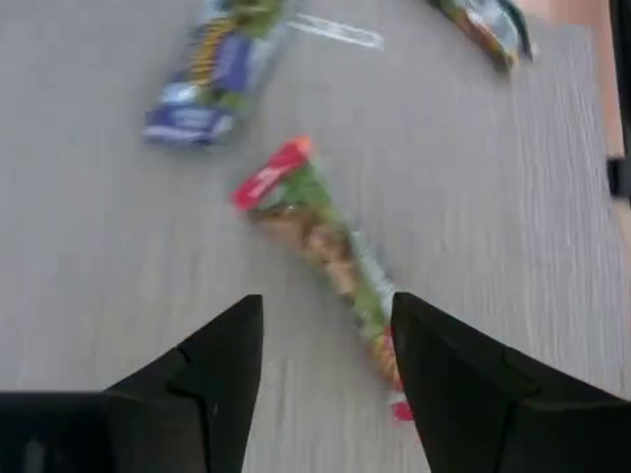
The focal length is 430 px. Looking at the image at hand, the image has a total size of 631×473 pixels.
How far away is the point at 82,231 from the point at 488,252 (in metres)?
0.20

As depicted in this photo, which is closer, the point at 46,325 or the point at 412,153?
the point at 46,325

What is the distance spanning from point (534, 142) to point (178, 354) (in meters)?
0.25

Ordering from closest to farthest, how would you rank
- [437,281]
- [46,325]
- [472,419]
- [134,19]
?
1. [472,419]
2. [46,325]
3. [134,19]
4. [437,281]

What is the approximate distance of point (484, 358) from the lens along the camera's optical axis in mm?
72

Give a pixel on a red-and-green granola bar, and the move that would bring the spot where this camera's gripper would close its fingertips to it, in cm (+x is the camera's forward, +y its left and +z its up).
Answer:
[324, 256], offset (6.5, 0.1, 1.2)

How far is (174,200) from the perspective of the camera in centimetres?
17.8

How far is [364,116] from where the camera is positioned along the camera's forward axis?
220 mm

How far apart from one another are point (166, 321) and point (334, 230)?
7.8 cm

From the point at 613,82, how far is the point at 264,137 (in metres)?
0.25

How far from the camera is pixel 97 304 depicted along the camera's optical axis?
16.1 centimetres

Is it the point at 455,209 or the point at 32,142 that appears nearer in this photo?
the point at 32,142

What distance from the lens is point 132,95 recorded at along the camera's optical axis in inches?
7.08

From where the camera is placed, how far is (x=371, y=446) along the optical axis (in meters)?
0.19

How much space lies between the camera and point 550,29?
0.28 metres

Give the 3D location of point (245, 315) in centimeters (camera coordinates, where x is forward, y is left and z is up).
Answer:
(8.9, 1.5, -1.7)

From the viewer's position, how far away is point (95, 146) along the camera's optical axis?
0.17 m

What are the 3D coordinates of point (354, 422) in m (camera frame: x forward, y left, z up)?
(0.189, -0.017, -0.083)
